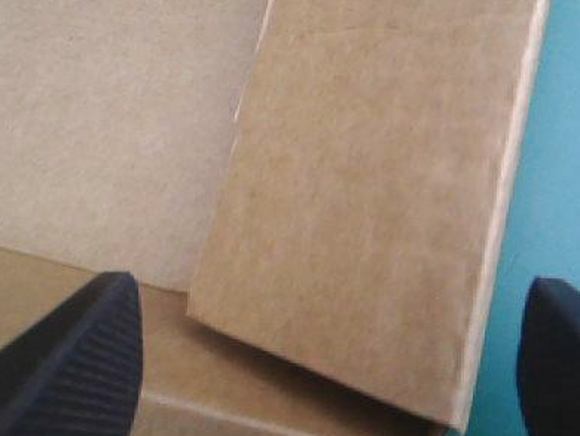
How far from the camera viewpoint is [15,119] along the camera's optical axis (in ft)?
1.029

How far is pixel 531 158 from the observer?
257 millimetres

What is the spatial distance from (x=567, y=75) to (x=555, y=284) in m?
0.167

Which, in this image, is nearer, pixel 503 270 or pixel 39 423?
pixel 39 423

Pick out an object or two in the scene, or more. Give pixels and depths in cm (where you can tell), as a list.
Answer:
- box [73,78]: 31.0 cm
- bare cover [391,94]
- wall [384,137]

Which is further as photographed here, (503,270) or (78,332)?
(503,270)

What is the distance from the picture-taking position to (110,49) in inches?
12.09

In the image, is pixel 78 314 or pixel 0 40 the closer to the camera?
pixel 78 314

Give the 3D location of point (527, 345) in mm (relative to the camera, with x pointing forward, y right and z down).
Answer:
(119, 38, 20)

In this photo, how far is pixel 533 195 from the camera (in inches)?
10.05

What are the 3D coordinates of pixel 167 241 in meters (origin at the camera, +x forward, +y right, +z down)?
(0.289, -0.047, 0.009)

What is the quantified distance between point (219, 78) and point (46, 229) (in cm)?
9.2

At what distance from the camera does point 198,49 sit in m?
0.296

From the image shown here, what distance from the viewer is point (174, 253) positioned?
28.7 centimetres

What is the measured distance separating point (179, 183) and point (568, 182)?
0.146 m

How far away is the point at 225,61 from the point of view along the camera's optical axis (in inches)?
11.52

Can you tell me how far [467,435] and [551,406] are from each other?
0.150 metres

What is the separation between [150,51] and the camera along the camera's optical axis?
30.2 centimetres
